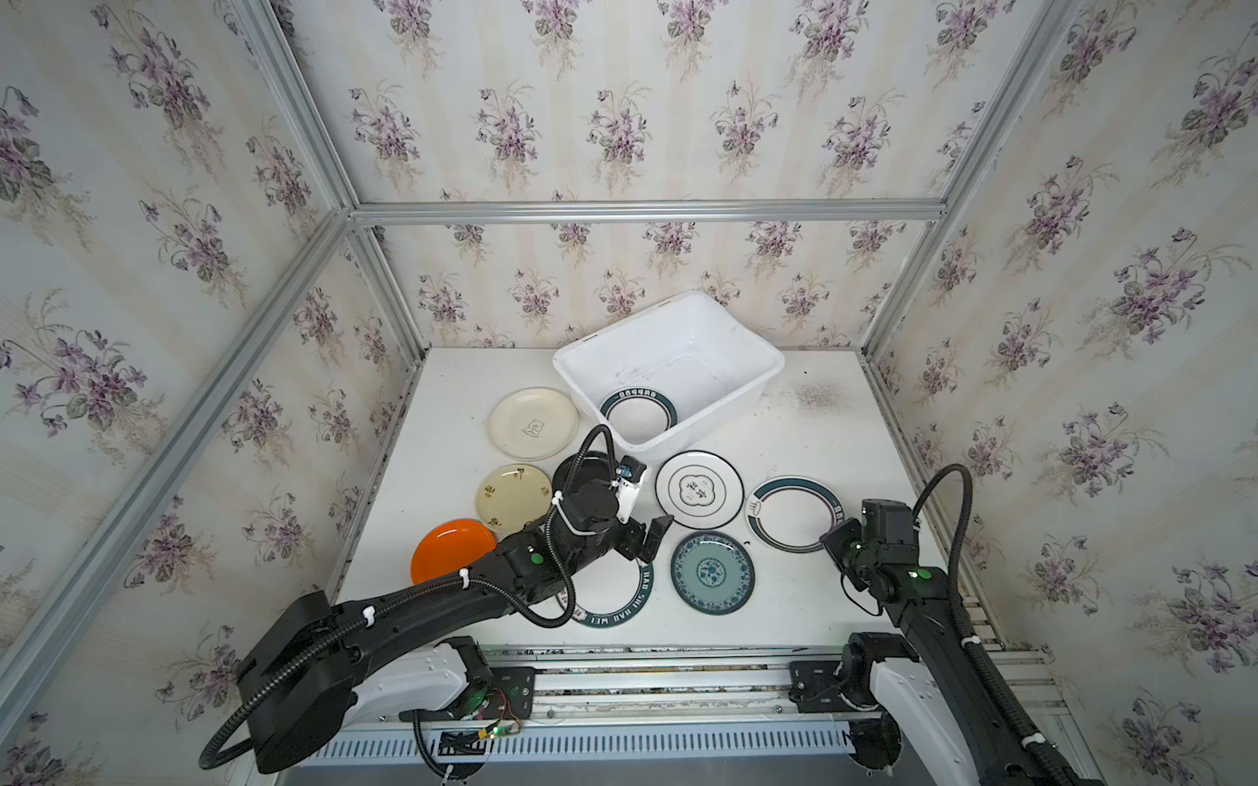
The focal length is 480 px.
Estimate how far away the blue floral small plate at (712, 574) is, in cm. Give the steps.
Edges: (683, 603), (742, 544)
True span ≈ 15.3 cm
Span in the image = sqrt((742 - 683)^2 + (603 - 544)^2) = 83 px
Depth = focal length * true span / span in the image = 480 * 15.3 / 83 = 88.5 cm
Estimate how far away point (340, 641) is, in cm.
42.9
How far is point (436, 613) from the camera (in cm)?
47.7
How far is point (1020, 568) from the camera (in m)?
0.82
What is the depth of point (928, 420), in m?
1.07
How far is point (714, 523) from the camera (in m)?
0.92
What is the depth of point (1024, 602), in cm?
82.1
